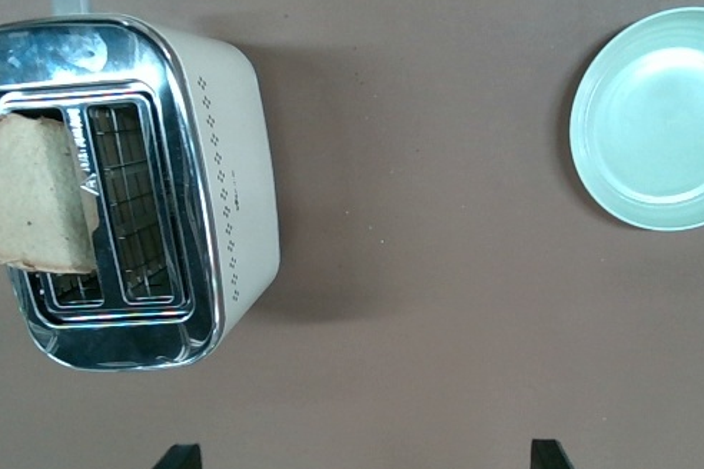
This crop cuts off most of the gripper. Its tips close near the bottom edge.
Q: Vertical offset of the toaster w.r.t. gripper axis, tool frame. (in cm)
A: up: 13.6 centimetres
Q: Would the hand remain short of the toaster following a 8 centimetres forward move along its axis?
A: yes
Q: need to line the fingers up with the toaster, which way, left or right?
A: left
